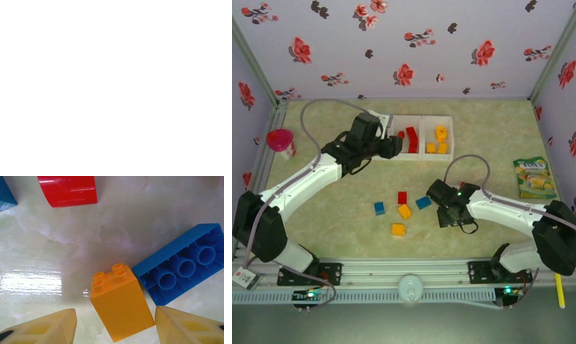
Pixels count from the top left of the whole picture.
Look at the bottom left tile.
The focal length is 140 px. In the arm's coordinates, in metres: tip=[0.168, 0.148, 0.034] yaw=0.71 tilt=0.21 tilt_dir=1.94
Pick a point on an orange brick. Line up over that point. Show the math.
Orange brick: pixel (120, 316)
Spot straight below the gripper: (115, 313)
Offset right in the picture ≈ 0.003 m
Offset up in the picture ≈ 0.001 m
Picture right, in the arm's axes = (cos(yaw), sin(yaw)) = (cos(0.71), sin(0.71)) = (0.758, 0.652)
Picture up, in the arm's axes = (-sin(yaw), cos(yaw)) = (-0.652, 0.758)
Move = offset right × picture right + offset up × picture up = 0.003 × (0.758, 0.652) + 0.001 × (-0.652, 0.758) = (0.002, 0.003) m
New position = tip + move = (0.168, 0.148) + (0.002, 0.003) = (0.170, 0.151) m
Distance to move = √(0.002² + 0.003²) = 0.004 m
Already lined up (within 0.02 m)? 0.004 < 0.02, so yes
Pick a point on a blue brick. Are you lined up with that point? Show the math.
Blue brick: pixel (180, 264)
Spot straight below the gripper: (115, 313)
Offset right in the picture ≈ 0.046 m
Offset up in the picture ≈ 0.032 m
Picture right, in the arm's axes = (cos(yaw), sin(yaw)) = (cos(0.71), sin(0.71)) = (0.758, 0.652)
Picture up, in the arm's axes = (-sin(yaw), cos(yaw)) = (-0.652, 0.758)
Move = offset right × picture right + offset up × picture up = 0.046 × (0.758, 0.652) + 0.032 × (-0.652, 0.758) = (0.014, 0.054) m
New position = tip + move = (0.168, 0.148) + (0.014, 0.054) = (0.182, 0.202) m
Distance to move = √(0.014² + 0.054²) = 0.056 m
Lined up (within 0.02 m)? 0.056 ≥ 0.02, so no
